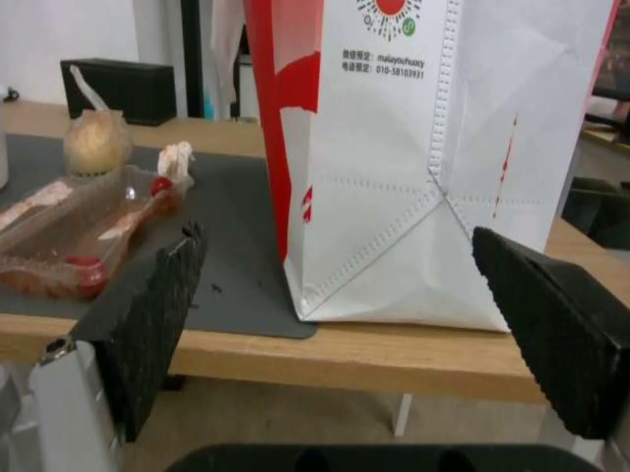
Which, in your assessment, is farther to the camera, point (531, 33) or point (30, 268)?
point (30, 268)

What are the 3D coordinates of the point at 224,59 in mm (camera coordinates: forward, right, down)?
(295, -85, -125)

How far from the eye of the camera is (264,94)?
277 millimetres

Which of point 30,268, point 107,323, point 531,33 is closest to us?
point 107,323

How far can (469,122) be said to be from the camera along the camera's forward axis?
0.23m

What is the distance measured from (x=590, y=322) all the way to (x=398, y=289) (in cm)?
19.9

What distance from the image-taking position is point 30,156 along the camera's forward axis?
0.52 meters

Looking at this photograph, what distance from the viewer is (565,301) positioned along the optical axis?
0.261 ft

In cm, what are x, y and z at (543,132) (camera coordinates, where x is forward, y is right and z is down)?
(23.4, 16.9, -5.9)

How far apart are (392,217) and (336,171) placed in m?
0.05

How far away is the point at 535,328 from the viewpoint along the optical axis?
89 mm

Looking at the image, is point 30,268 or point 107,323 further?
point 30,268

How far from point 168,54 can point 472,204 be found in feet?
3.39

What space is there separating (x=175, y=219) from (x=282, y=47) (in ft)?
0.77

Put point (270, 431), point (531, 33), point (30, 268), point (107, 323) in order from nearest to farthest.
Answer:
point (107, 323)
point (531, 33)
point (30, 268)
point (270, 431)

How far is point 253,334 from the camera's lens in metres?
0.27

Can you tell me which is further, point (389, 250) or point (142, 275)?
point (389, 250)

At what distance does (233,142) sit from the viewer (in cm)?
66.7

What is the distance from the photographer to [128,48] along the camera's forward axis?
81.8 centimetres

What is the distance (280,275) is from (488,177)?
0.663 feet

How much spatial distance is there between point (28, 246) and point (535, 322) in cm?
37.7

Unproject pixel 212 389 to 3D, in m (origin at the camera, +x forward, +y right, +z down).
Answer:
(1.172, -0.379, 0.417)

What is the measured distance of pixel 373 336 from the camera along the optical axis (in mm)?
283
